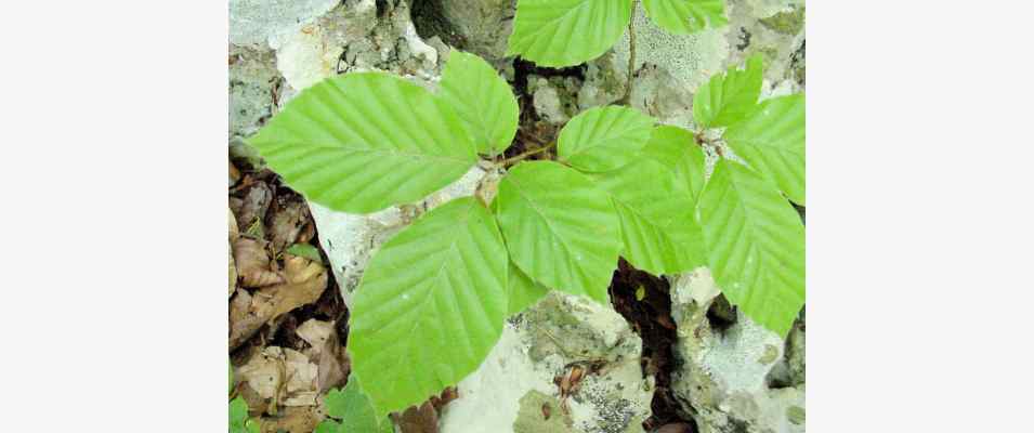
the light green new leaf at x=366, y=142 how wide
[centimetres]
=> 4.3 centimeters.
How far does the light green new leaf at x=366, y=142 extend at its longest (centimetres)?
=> 7.0 centimeters.
